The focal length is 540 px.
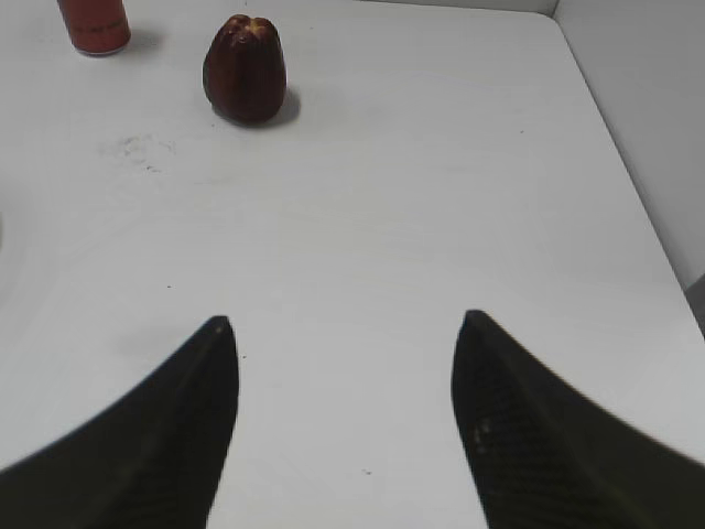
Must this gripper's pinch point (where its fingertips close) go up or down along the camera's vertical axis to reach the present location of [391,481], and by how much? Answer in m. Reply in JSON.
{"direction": "down", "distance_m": 0.103}

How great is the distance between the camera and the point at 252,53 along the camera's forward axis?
1.393 ft

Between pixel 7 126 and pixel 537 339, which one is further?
pixel 7 126

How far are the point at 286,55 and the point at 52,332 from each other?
0.344 meters

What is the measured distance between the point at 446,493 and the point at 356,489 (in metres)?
0.049

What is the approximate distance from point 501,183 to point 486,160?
1.15 inches

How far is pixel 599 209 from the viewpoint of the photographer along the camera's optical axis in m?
0.418

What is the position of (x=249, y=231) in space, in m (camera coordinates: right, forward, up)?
(-0.078, 0.401, 0.009)

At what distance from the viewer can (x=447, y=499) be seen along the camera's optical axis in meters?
0.290

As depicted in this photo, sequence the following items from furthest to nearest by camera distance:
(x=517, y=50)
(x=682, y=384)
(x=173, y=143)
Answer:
(x=517, y=50), (x=173, y=143), (x=682, y=384)

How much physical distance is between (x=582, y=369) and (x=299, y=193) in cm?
23.6

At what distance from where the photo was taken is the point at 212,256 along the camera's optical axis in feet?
1.270

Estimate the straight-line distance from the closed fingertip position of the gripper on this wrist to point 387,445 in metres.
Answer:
0.207

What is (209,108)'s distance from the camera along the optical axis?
49.5 cm

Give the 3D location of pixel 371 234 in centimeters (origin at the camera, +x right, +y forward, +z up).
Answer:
(1.3, 40.2, 0.8)

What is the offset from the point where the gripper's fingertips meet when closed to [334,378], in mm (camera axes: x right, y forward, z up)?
(-11, 209, -56)

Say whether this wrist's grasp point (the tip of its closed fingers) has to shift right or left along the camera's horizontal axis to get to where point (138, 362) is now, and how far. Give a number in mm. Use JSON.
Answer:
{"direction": "left", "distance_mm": 133}

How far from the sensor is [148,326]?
35.1 cm

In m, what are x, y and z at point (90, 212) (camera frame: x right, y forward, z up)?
(-0.201, 0.415, 0.025)

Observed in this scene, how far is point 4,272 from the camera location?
1.243 feet

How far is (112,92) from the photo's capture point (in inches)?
19.97

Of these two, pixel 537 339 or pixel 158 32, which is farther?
pixel 158 32

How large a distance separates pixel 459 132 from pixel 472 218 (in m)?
0.104

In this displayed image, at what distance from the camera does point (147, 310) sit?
0.359m

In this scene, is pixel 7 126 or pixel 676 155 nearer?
pixel 676 155

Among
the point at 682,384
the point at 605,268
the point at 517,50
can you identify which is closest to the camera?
the point at 682,384

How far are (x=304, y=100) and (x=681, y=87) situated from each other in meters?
0.306
